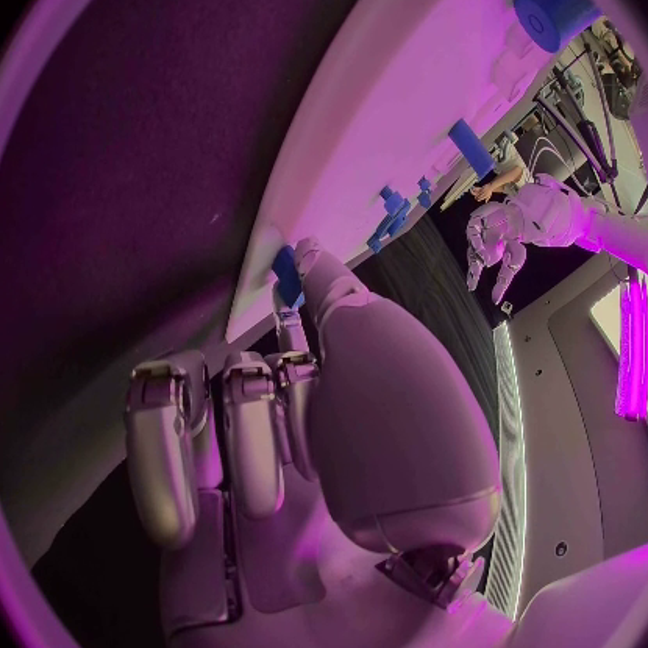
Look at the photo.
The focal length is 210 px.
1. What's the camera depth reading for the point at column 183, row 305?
4 inches
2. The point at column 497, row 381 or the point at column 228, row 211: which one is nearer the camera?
The point at column 228, row 211
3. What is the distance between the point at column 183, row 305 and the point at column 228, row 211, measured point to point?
2 inches
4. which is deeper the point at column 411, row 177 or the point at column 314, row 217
The point at column 411, row 177
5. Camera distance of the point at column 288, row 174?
3 inches
